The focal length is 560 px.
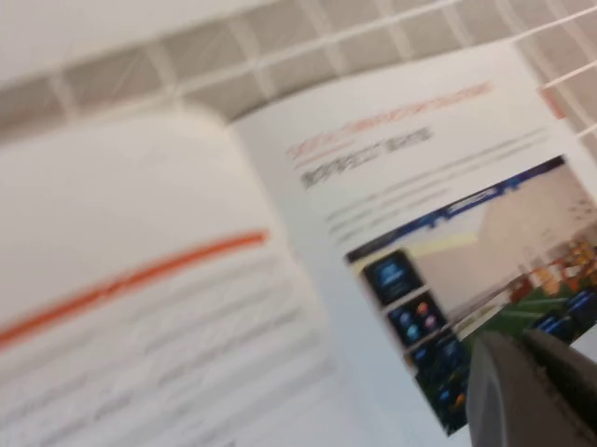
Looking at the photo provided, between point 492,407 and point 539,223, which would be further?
point 539,223

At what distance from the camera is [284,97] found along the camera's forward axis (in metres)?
0.330

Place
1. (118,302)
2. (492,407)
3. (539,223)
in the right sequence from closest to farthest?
1. (492,407)
2. (118,302)
3. (539,223)

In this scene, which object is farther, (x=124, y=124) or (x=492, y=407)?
(x=124, y=124)

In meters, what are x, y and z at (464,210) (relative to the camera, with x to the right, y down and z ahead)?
(0.100, -0.012, 0.333)

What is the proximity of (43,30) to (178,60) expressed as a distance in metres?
0.073

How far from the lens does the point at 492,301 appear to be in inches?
12.24

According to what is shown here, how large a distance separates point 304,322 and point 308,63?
165 millimetres

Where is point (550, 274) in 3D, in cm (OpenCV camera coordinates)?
(15.0, 2.5, 33.2)

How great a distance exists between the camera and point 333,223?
11.83 inches

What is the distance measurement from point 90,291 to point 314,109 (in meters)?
0.163

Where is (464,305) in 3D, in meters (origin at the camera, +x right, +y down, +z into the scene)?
(0.091, 0.040, 0.304)

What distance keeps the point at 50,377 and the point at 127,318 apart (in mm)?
38

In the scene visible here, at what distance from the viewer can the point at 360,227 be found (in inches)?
12.01

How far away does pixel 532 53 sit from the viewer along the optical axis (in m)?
0.420

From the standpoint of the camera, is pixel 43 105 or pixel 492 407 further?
pixel 43 105

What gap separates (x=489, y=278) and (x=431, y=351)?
6.1 cm

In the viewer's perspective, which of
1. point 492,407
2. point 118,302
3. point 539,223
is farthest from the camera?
point 539,223

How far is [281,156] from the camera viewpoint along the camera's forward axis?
1.014ft

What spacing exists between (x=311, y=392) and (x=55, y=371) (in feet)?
0.364

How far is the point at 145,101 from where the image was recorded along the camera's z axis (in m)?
0.301

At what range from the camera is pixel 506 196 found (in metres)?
0.349

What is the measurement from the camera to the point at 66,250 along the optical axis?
0.839ft
